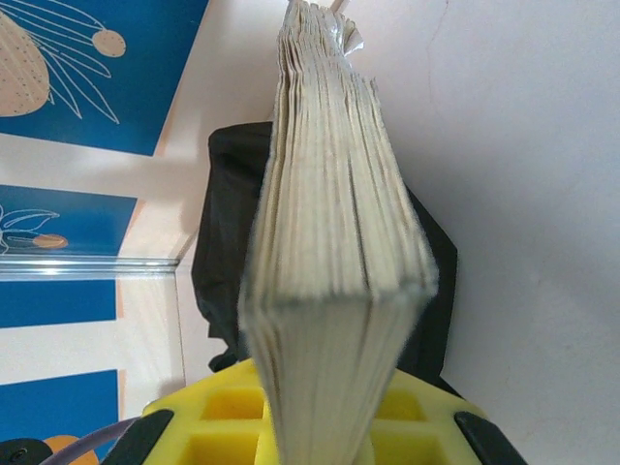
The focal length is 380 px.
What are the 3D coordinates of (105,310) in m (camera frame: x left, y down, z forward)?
(0.457, 0.175, 0.851)

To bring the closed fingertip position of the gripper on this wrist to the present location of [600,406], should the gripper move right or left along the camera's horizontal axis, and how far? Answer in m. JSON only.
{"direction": "right", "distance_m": 0.160}

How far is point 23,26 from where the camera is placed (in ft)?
1.317

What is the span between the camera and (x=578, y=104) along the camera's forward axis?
225 mm

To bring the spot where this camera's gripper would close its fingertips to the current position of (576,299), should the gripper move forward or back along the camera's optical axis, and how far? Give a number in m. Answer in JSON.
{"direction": "forward", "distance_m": 0.127}

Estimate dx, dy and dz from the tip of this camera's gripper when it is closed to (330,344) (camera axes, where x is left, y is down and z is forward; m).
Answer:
(-0.001, -0.020, -0.048)

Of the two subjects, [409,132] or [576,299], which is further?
[409,132]

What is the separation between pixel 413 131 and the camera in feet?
1.090

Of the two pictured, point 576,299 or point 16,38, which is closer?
point 576,299

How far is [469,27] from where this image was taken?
29.1 centimetres

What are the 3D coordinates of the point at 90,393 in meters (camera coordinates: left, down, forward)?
(0.440, 0.326, 0.761)

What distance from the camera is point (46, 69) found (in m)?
0.448

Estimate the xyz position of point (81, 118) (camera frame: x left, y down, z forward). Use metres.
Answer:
(0.313, -0.158, 0.522)

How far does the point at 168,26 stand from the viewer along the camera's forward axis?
43.5cm

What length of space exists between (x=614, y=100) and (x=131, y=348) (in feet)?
2.984

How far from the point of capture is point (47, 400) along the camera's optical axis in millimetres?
719

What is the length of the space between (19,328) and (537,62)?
932mm

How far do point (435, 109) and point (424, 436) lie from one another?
301mm

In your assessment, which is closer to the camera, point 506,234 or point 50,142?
point 506,234

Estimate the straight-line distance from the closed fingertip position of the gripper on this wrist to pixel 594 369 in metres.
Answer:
0.203

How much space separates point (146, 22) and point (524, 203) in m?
0.430

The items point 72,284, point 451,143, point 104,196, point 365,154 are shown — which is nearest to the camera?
point 365,154

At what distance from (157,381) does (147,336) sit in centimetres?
10.2

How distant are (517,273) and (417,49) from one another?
8.30 inches

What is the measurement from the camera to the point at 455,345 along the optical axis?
28.5 centimetres

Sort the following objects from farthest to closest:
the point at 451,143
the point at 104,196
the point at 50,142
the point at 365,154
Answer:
1. the point at 104,196
2. the point at 50,142
3. the point at 451,143
4. the point at 365,154

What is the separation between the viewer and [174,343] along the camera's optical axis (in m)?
0.889
